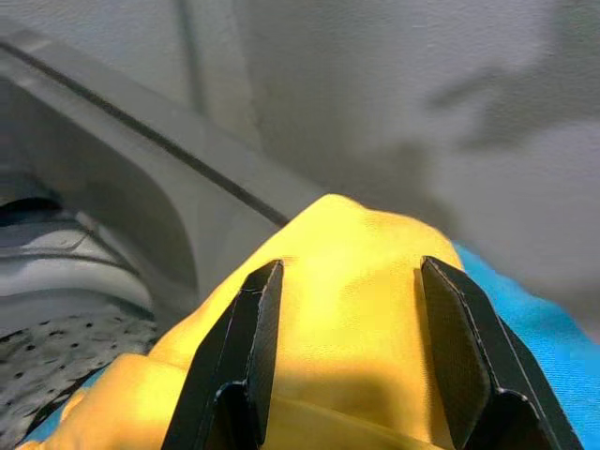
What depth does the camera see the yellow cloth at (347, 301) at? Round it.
The camera is separated from the yellow cloth at (347, 301) by 11 cm.

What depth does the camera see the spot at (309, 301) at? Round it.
The camera is separated from the spot at (309, 301) by 11 cm.

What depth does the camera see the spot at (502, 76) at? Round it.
The camera is separated from the spot at (502, 76) by 41 cm.

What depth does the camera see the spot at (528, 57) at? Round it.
The camera is separated from the spot at (528, 57) by 38 cm.

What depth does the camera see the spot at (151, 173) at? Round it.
The camera is separated from the spot at (151, 173) by 16 cm.

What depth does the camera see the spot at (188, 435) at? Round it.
The camera is separated from the spot at (188, 435) by 6 cm.

